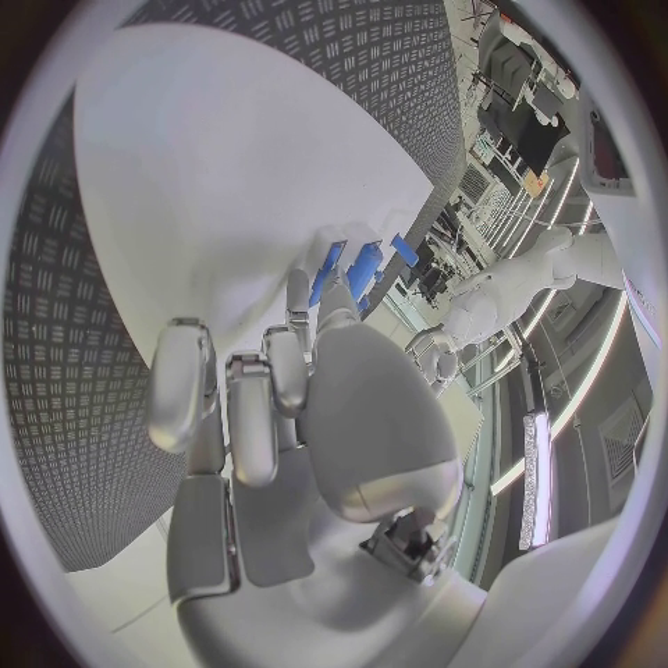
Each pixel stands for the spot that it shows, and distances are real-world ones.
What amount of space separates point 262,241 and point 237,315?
0.04 meters

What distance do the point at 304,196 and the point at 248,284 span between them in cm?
4.9

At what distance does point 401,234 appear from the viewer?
0.28 metres

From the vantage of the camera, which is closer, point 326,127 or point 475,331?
point 326,127

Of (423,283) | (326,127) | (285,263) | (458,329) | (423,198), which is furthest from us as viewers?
(423,283)

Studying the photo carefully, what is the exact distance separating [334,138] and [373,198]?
7.6 centimetres

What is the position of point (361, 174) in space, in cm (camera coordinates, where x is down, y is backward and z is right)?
(-8.6, -10.8, 2.3)

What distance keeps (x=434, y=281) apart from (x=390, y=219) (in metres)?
1.82

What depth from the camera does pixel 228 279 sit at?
0.09m

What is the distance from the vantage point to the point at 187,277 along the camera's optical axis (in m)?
0.07

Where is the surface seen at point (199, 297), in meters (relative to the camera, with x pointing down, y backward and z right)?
(-0.014, -0.076, -0.060)

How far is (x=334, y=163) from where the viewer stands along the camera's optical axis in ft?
0.28

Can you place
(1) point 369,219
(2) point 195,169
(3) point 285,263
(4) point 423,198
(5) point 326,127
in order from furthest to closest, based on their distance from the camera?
(4) point 423,198, (1) point 369,219, (3) point 285,263, (5) point 326,127, (2) point 195,169

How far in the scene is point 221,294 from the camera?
8.7 cm

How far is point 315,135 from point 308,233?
4.8 centimetres

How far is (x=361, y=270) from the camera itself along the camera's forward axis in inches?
5.93

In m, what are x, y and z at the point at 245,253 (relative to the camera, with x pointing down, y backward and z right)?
(-0.031, -0.083, -0.040)

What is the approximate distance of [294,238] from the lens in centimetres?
10.3

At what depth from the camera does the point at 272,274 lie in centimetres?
10.9

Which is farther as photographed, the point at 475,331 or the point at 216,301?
the point at 475,331

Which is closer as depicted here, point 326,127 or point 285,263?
point 326,127

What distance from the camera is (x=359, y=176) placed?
0.352 ft
